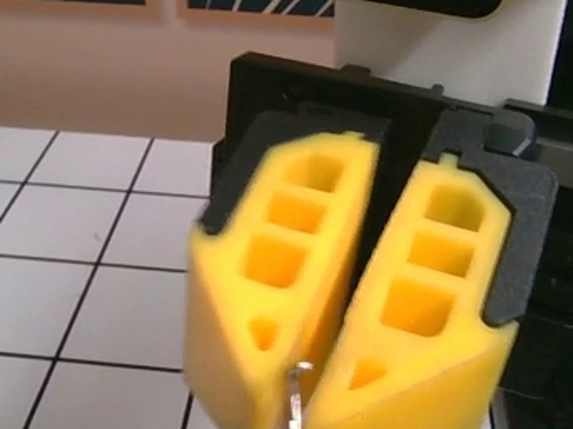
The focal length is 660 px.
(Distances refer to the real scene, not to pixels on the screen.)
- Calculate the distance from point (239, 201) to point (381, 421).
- It's about 4.7cm.
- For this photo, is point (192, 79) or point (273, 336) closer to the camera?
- It's point (273, 336).
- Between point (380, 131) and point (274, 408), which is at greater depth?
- Point (380, 131) is deeper.
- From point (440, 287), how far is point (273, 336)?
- Around 2.8cm, point to point.
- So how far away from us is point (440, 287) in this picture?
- I'd say 10.8cm.
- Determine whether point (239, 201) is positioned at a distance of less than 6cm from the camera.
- Nope.
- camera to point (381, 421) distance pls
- Its depth is about 9.6cm.
